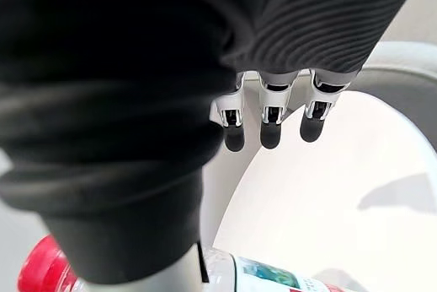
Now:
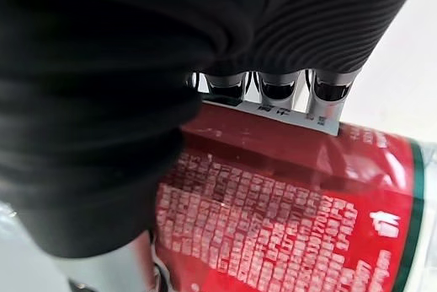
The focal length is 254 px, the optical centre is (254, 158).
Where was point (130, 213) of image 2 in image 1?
on the gripper
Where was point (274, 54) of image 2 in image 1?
on the gripper
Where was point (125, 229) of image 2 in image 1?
on the gripper
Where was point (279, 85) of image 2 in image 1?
on the gripper
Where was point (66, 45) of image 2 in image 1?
on the gripper
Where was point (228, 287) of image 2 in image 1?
out of view
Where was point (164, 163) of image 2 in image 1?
on the gripper
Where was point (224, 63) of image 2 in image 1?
on the gripper
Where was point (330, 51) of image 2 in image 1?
on the gripper
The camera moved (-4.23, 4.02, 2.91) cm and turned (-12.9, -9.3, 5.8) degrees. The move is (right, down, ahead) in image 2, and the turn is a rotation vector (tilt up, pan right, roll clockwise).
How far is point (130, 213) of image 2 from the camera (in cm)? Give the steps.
In image 1: it moves with the camera, so can't triangulate
Depth by eye ≈ 6.2 cm
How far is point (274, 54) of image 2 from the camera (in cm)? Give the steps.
In image 1: it moves with the camera, so can't triangulate
Depth by eye ≈ 7.3 cm
